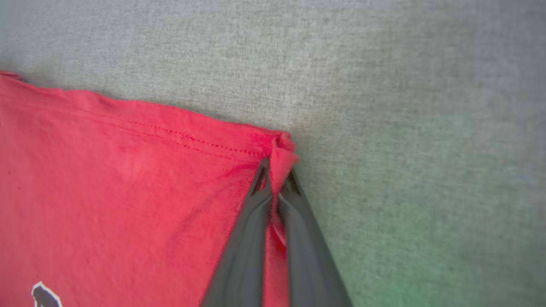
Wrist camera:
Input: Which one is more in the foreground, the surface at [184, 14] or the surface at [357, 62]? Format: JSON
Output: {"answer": "surface at [357, 62]"}
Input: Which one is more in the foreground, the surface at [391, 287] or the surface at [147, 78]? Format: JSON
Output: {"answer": "surface at [391, 287]"}
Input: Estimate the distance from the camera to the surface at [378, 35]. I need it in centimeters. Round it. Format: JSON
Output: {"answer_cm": 8}
